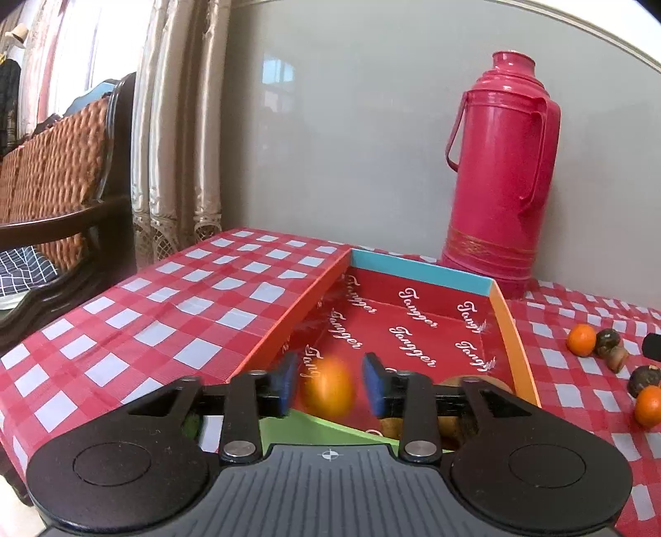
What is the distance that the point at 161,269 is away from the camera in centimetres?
39.8

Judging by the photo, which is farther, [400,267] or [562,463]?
[400,267]

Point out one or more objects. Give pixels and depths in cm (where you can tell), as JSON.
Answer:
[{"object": "wicker-backed wooden chair", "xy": [62, 174]}, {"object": "open red box", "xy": [417, 313], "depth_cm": 34.2}, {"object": "tall pink thermos", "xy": [503, 174], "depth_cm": 33.6}, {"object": "blurred orange", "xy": [329, 388]}]

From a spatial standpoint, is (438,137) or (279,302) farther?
(438,137)

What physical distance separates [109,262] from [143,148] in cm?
28.6

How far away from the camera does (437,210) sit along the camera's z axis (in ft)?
1.73

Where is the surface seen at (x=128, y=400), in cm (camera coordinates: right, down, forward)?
(-15.2, 8.6, 18.5)

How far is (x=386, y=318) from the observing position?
329 millimetres

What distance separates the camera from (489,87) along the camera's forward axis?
1.021ft

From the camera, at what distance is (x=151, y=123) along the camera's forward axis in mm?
471

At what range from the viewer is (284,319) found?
8.17 inches

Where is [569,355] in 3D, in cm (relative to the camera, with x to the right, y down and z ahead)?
(28.2, 8.2, 27.7)

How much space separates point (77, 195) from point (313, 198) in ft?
2.03

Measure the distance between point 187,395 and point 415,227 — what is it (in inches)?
21.02

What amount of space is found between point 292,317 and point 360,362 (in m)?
0.08

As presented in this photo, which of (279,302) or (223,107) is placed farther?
(223,107)

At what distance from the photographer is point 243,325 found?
29.6cm

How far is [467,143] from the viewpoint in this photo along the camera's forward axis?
374 millimetres
